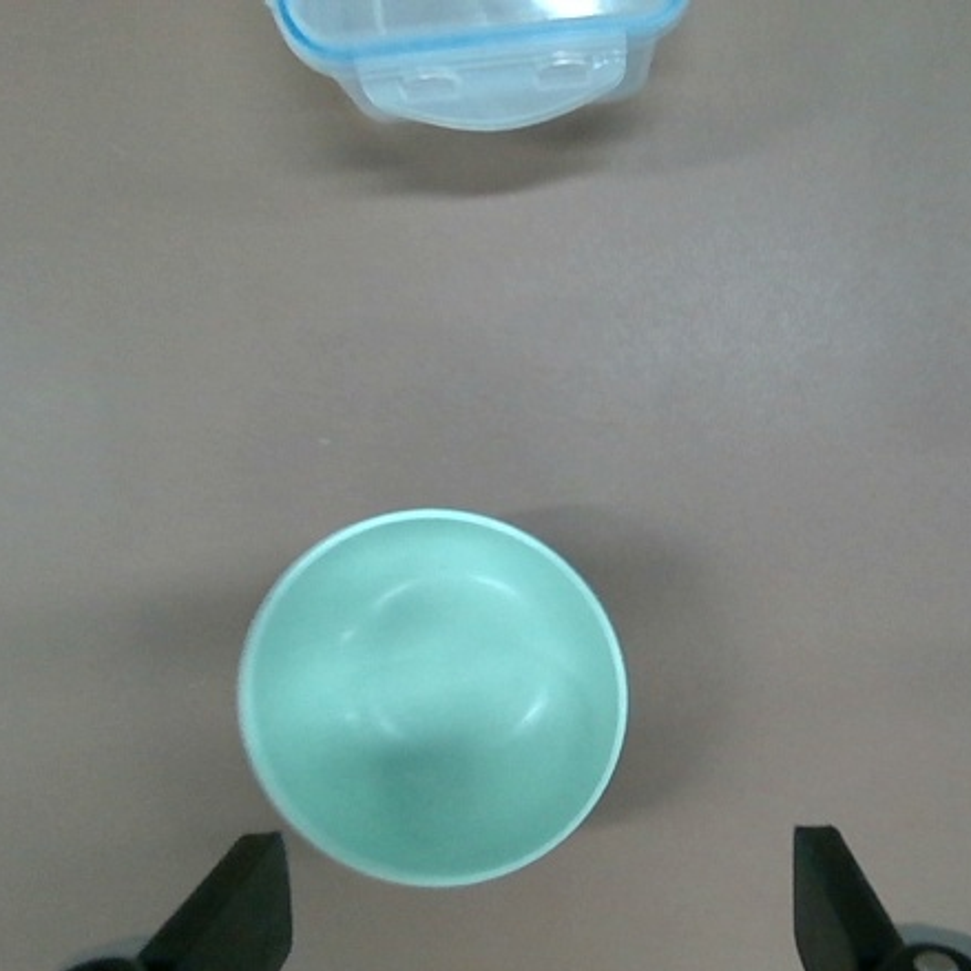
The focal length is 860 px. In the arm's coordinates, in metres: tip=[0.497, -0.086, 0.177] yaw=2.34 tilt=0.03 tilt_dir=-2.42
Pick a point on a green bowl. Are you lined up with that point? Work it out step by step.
Green bowl: at (432, 680)
Where the gripper would land: (565, 651)
Gap right in the image ~ -0.054 m
Gap up in the image ~ -0.012 m
Image right, in the arm's axes = (cos(yaw), sin(yaw)) = (cos(2.34), sin(2.34)) = (-0.696, 0.718)
Image up, in the arm's axes = (-sin(yaw), cos(yaw)) = (-0.718, -0.696)
Move = gap right * image right + gap up * image up = -0.054 * (-0.696, 0.718) + (-0.012) * (-0.718, -0.696) = (0.046, -0.030) m
New position = tip + move = (0.497, -0.086) + (0.046, -0.030) = (0.543, -0.116) m
Length of the move = sqrt(0.046**2 + (-0.030)**2) = 0.055 m
Lined up (within 0.02 m)? 0.055 >= 0.02, so no
